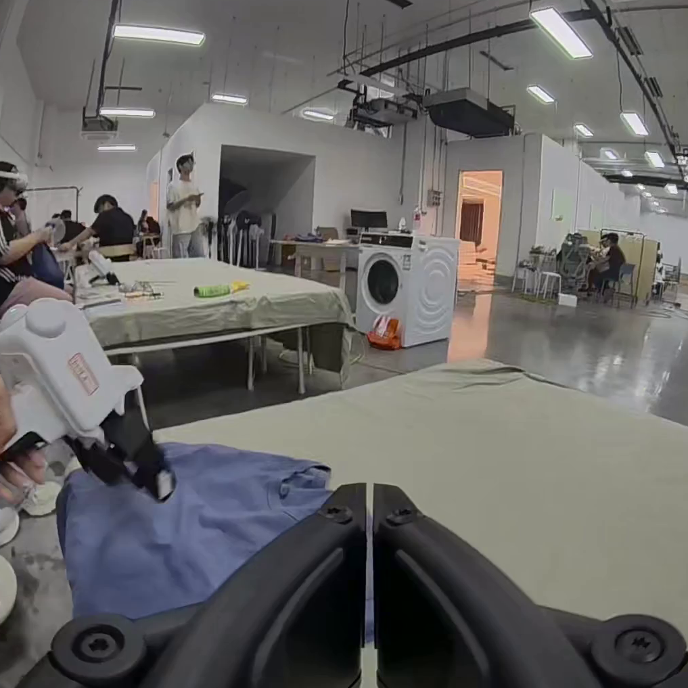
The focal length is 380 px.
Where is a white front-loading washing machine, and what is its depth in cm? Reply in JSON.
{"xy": [407, 282], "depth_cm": 273.7}
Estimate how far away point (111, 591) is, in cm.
28.3
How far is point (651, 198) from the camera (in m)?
6.330
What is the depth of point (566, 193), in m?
6.744
